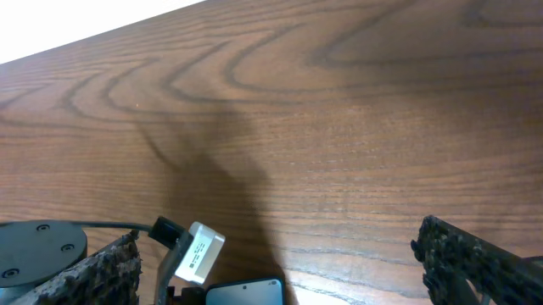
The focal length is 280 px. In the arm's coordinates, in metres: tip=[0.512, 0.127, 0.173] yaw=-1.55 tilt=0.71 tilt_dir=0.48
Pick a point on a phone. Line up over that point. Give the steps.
Phone: pixel (260, 291)
Going straight down, the gripper lands at: (337, 222)
Offset right in the picture ≈ -0.072 m
Offset up in the picture ≈ -0.066 m
Picture right, in the arm's axes = (cos(yaw), sin(yaw)) = (cos(-1.55), sin(-1.55)) = (0.021, -1.000)
Picture up, in the arm's axes = (-sin(yaw), cos(yaw)) = (1.000, 0.021)
Move = offset right × picture right + offset up × picture up = -0.072 × (0.021, -1.000) + (-0.066) × (1.000, 0.021) = (-0.068, 0.071) m
Target = tip + move = (0.512, 0.127) + (-0.068, 0.071) = (0.444, 0.198) m
Length of the move = √((-0.068)² + 0.071²) = 0.098 m
Lined up already (within 0.02 m)? 0.098 ≥ 0.02, so no
